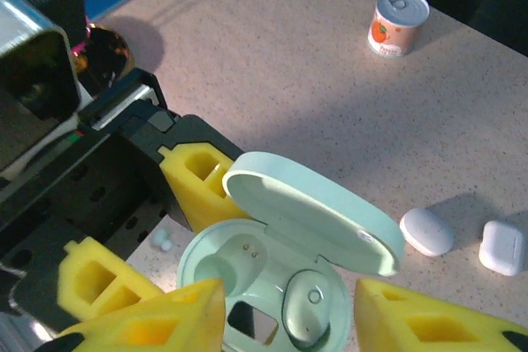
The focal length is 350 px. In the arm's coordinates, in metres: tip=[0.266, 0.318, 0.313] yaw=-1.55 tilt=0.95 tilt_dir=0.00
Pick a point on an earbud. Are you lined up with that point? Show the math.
Earbud: pixel (307, 301)
Where the gripper would land if lowered straight down: (288, 304)
Offset right in the picture ≈ 0.006 m
Offset up in the picture ≈ 0.001 m
Picture right, in the arm's axes = (cos(yaw), sin(yaw)) = (cos(-1.55), sin(-1.55)) = (0.021, -1.000)
Picture up, in the arm's axes = (-sin(yaw), cos(yaw)) = (1.000, 0.021)
Move = offset right × picture right + offset up × picture up = 0.006 × (0.021, -1.000) + 0.001 × (1.000, 0.021) = (0.001, -0.006) m
Goal = tip + move = (0.266, 0.318) + (0.001, -0.006) = (0.267, 0.312) m
Length of the move = √(0.001² + (-0.006)²) = 0.006 m
Lined up (within 0.02 m)? 0.006 < 0.02, so yes
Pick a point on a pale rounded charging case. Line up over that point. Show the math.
Pale rounded charging case: pixel (313, 224)
Where the gripper would land if lowered straight down: (288, 304)
Offset right in the picture ≈ 0.009 m
Offset up in the picture ≈ 0.025 m
Picture right, in the arm's axes = (cos(yaw), sin(yaw)) = (cos(-1.55), sin(-1.55)) = (0.021, -1.000)
Picture up, in the arm's axes = (-sin(yaw), cos(yaw)) = (1.000, 0.021)
Move = offset right × picture right + offset up × picture up = 0.009 × (0.021, -1.000) + 0.025 × (1.000, 0.021) = (0.025, -0.008) m
Goal = tip + move = (0.266, 0.318) + (0.025, -0.008) = (0.291, 0.310) m
Length of the move = √(0.025² + (-0.008)²) = 0.026 m
Lined up before the move (within 0.02 m)? 0.026 ≥ 0.02, so no
